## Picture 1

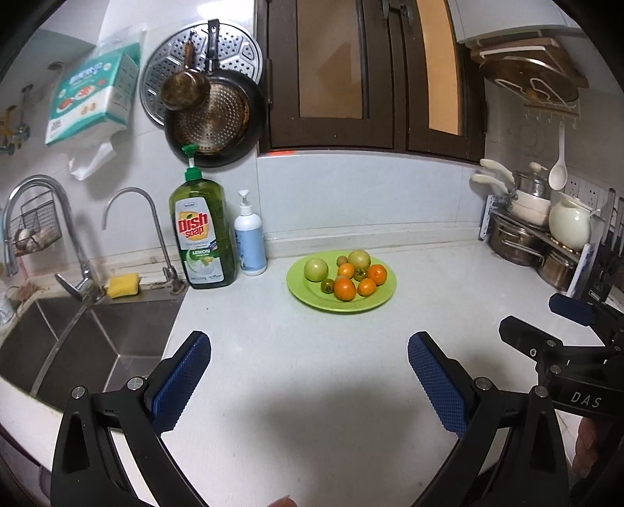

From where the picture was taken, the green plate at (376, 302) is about 16 in away.
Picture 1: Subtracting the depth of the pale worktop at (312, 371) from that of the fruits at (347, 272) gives 7 in.
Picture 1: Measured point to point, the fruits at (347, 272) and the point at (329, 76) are 20 in apart.
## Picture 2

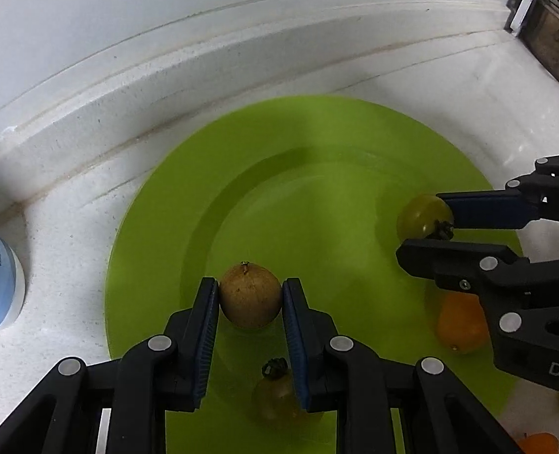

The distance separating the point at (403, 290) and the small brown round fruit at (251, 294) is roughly 3 in.
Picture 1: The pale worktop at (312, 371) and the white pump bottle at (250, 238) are 11 in apart.
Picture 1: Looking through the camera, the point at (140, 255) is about 21 in away.
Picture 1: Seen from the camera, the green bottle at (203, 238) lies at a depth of 17 in.
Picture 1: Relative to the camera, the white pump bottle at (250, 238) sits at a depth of 19 in.
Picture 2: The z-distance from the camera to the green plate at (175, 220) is 5 in.
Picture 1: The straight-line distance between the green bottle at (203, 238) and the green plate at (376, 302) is 13 in.
